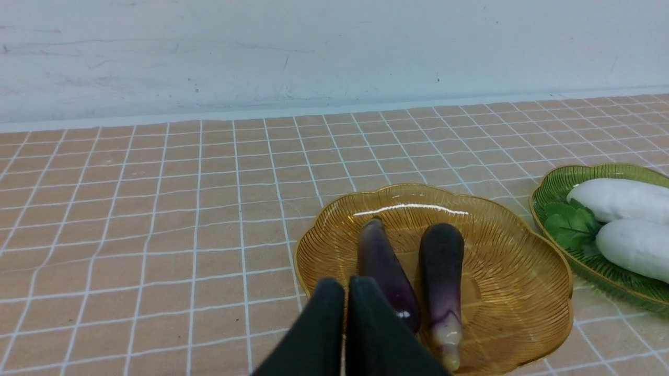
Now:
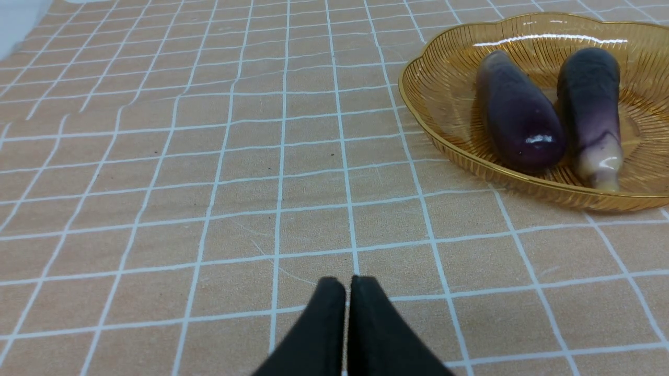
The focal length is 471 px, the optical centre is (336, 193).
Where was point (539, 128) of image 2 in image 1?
[400, 305]
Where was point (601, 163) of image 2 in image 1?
[445, 338]
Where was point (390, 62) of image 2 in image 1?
[290, 217]
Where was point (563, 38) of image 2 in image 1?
[425, 208]
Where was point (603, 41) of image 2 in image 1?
[455, 212]
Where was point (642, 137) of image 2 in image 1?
[482, 300]
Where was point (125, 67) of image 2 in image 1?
[38, 217]
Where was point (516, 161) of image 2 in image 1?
hidden
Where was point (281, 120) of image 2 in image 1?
[191, 281]
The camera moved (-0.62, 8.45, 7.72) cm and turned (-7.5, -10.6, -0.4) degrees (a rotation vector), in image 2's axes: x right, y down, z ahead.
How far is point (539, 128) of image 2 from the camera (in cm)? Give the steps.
Same point in image 1: (400, 305)
Lens distortion: small
Without the rotation = (400, 305) rotated by (7.5, 10.6, 0.4) degrees = (489, 245)
Shift in y = 245 - 128 = 117 px
Pixels from centre = 245 - 193 = 52 px
Depth = (focal length × move down - pixels from centre × move ahead) / shift = (471 × 8.45 - 52 × 7.72) / 117 = (3979.95 - 401.44) / 117 = 3578.51 / 117 = 30.6 cm
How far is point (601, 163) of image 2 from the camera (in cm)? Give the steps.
Same point in image 1: (445, 338)
Lens distortion: small
Without the rotation = (445, 338) rotated by (7.5, 10.6, 0.4) degrees = (536, 280)
Shift in y = 280 - 163 = 117 px
Pixels from centre = 280 - 193 = 87 px
Depth = (focal length × move down - pixels from centre × move ahead) / shift = (471 × 8.45 - 87 × 7.72) / 117 = (3979.95 - 671.64) / 117 = 3308.31 / 117 = 28.3 cm
